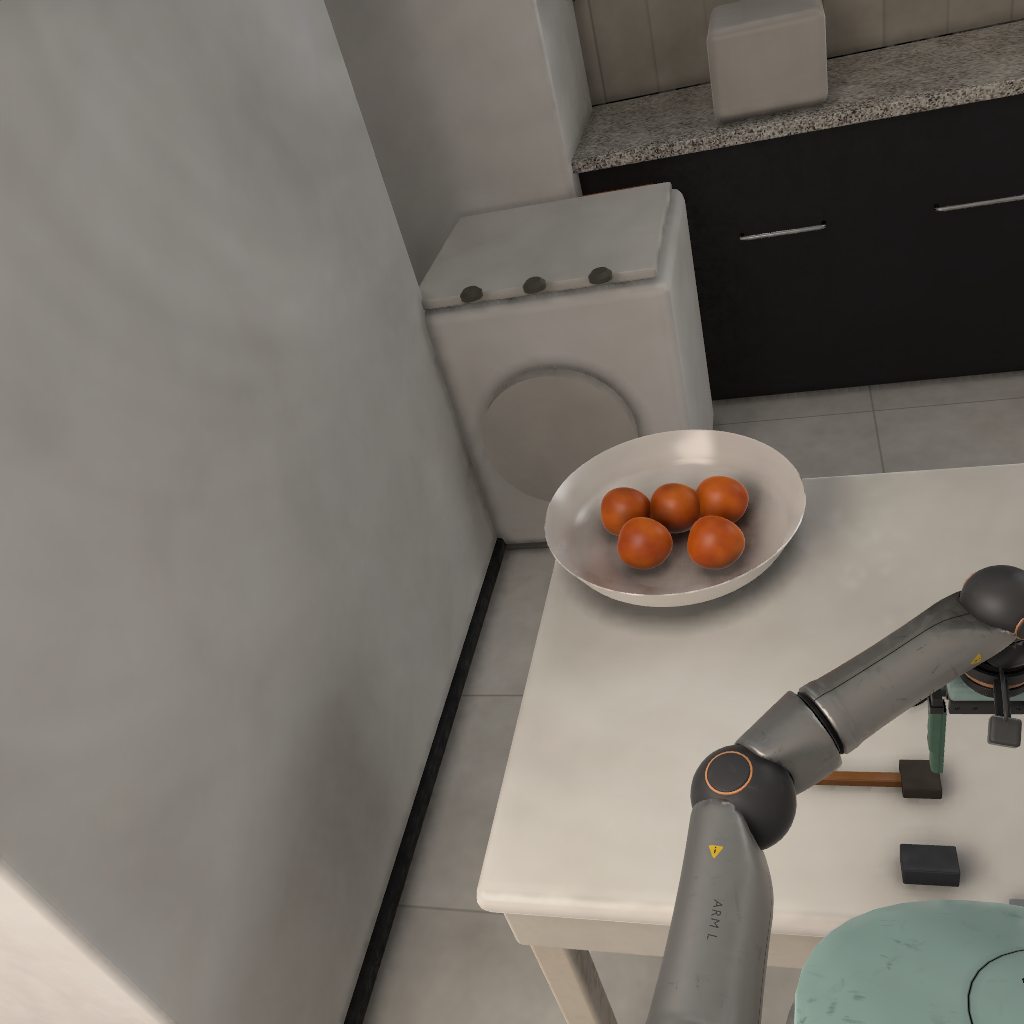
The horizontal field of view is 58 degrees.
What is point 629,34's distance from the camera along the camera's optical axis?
305.0 centimetres

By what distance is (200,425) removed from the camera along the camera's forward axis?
1532 millimetres

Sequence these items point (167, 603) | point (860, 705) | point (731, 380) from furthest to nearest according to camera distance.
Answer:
1. point (731, 380)
2. point (167, 603)
3. point (860, 705)

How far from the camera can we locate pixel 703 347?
3.011 metres

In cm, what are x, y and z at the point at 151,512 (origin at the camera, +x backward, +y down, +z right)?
(-140.4, 0.1, -55.0)

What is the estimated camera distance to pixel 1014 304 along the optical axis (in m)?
2.891

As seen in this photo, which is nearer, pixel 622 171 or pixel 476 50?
pixel 476 50

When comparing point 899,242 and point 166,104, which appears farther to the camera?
point 899,242

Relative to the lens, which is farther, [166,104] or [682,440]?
[682,440]

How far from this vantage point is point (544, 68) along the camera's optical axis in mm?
2624

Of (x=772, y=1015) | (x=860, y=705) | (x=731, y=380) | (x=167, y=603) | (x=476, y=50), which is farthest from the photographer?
(x=731, y=380)

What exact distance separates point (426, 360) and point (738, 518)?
3.827ft

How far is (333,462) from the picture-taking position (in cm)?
195.6

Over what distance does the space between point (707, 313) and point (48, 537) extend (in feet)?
7.867

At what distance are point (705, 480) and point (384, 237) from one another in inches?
44.42

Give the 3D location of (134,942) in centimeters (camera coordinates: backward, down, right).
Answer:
(-131.4, 61.5, -53.9)

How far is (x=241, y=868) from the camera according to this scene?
61.54 inches

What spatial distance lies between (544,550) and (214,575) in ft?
4.934

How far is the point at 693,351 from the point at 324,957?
73.22 inches

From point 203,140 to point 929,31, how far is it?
7.886 ft

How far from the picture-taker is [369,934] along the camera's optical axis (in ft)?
6.490

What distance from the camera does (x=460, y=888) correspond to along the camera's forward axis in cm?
207.6

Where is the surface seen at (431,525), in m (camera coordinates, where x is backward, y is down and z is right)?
(-2.442, 0.036, -0.214)
